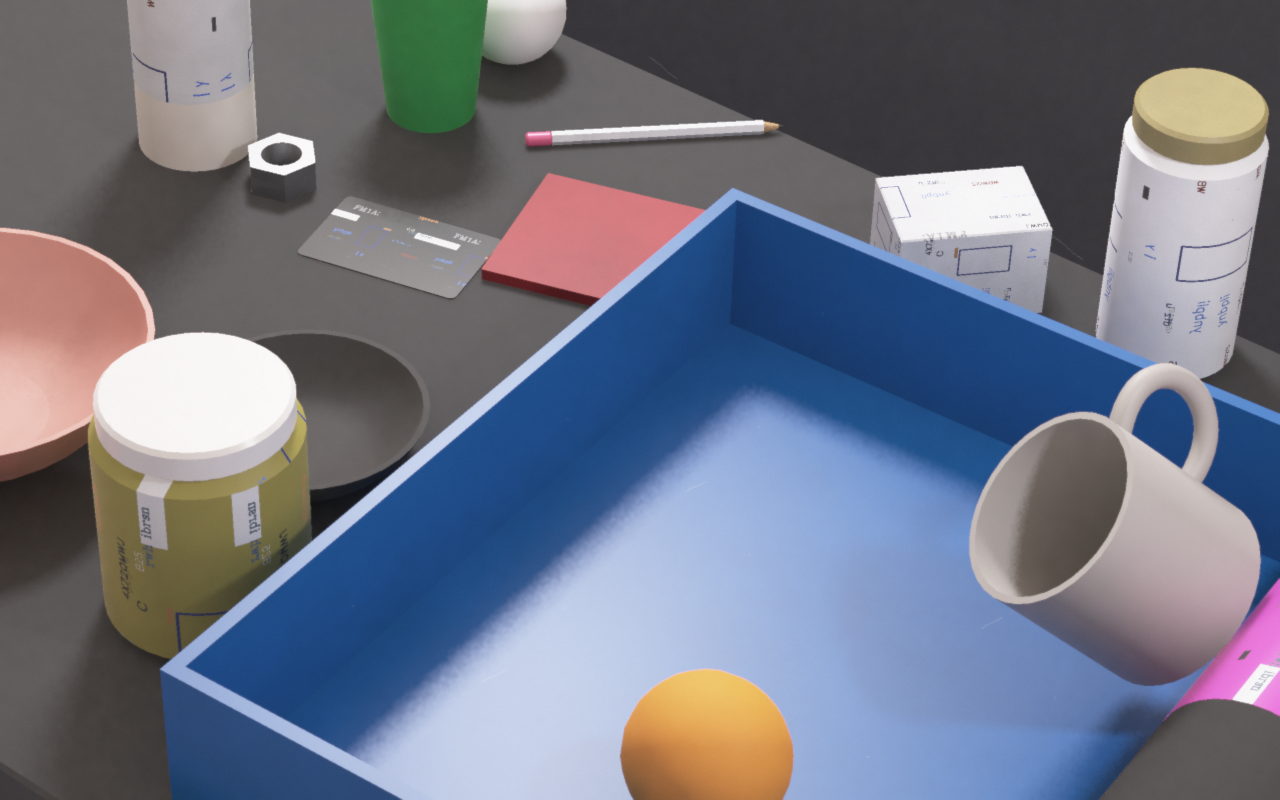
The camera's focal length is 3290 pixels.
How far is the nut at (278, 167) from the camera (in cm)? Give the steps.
Actual size ≈ 3.2 cm
Endpoints: (250, 170), (314, 165)
Apparent size = √((314 - 250)² + (170 - 165)²) = 64 px
Distance from the camera = focal length × actual size / apparent size = 3290 × 3.2 / 64 = 164.5 cm
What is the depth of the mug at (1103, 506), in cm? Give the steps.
Actual size ≈ 11.5 cm
Endpoints: (1055, 418), (1194, 671)
Apparent size = √((1194 - 1055)² + (671 - 418)²) = 289 px
Distance from the camera = focal length × actual size / apparent size = 3290 × 11.5 / 289 = 130.9 cm
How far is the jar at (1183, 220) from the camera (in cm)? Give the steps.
Actual size ≈ 6.4 cm
Endpoints: (1113, 208), (1253, 232)
Apparent size = √((1253 - 1113)² + (232 - 208)²) = 142 px
Distance from the camera = focal length × actual size / apparent size = 3290 × 6.4 / 142 = 148.3 cm
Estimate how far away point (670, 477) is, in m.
1.470
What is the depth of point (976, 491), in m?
1.468
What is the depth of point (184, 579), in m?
1.336
